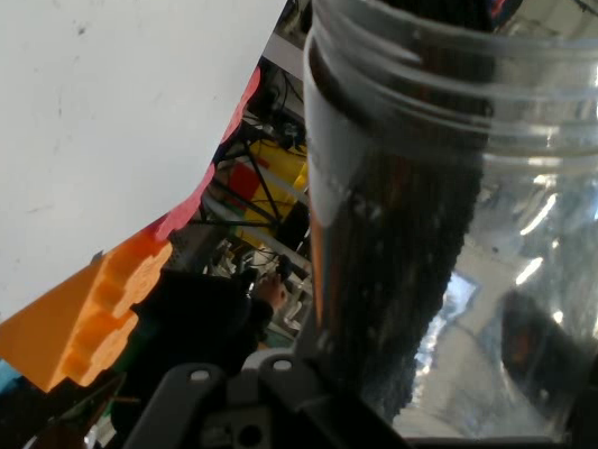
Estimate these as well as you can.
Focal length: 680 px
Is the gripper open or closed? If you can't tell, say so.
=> Hard to tell
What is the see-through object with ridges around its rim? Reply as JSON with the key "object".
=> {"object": "clear jar"}
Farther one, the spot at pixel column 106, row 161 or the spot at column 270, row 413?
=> the spot at pixel column 106, row 161
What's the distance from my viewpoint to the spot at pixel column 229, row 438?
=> 122 mm
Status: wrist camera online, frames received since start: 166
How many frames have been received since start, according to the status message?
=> The status message says 166 frames have been received.
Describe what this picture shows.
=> A tilted close-up shows a clear container with something dark in or behind it, next to a white surface with orange and pink scalloped edging, with black gripper parts at the bottom and a cluttered room behind.
